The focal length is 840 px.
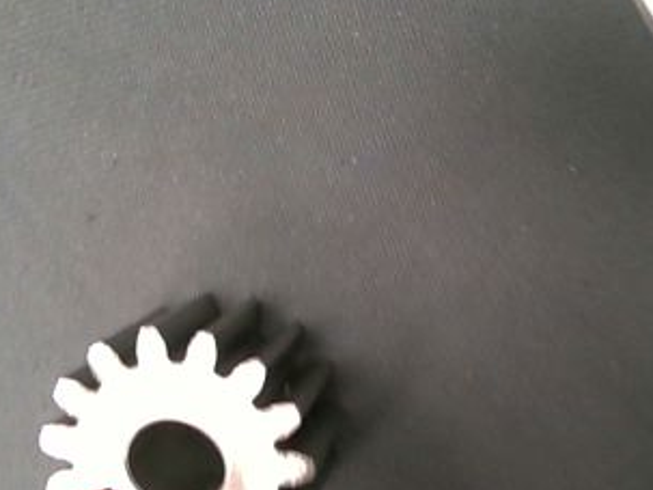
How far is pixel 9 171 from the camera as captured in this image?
150mm

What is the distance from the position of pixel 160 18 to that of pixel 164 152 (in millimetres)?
21

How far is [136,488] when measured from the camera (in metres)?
0.12

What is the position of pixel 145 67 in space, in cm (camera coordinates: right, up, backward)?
(-2.9, 2.8, -14.3)

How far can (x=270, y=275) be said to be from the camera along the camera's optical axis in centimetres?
14.4

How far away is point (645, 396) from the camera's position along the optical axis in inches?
5.26

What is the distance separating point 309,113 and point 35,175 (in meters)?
0.05

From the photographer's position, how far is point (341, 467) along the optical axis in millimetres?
146

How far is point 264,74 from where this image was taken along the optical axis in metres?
0.14

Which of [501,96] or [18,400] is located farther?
[18,400]

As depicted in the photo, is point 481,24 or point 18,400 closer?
point 481,24

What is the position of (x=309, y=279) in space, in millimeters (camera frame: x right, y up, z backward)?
(-3, -6, -143)

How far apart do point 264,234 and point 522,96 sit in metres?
0.05

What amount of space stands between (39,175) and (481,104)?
0.246 feet

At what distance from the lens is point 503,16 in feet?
0.43

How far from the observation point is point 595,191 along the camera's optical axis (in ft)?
0.43

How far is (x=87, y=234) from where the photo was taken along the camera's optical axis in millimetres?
149

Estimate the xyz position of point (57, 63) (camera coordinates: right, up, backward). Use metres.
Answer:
(-0.044, 0.029, -0.145)

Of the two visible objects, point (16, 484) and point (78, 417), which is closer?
point (78, 417)
